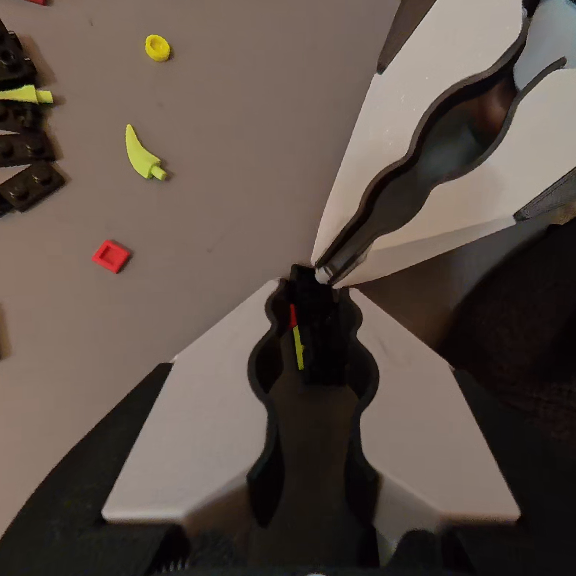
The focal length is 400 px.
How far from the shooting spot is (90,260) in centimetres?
13.5

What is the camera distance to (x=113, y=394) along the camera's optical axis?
12.8 cm

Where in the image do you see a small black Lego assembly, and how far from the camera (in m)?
(317, 341), 0.148 m

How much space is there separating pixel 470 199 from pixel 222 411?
0.312ft

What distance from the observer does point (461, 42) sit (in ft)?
0.385

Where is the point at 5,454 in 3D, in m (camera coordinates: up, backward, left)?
(-0.048, -0.116, 0.078)

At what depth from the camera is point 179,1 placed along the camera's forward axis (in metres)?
0.164

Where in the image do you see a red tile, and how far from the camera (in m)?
[112,256], 0.136 m

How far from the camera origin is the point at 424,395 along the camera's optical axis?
0.271 feet

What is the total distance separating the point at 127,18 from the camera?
15.6 cm

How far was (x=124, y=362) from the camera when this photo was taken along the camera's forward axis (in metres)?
0.132

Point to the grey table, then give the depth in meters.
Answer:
(258, 139), 0.165 meters

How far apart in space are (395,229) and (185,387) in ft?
0.269

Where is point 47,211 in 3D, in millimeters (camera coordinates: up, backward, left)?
(22, -133, 73)

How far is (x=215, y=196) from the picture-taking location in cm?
15.4
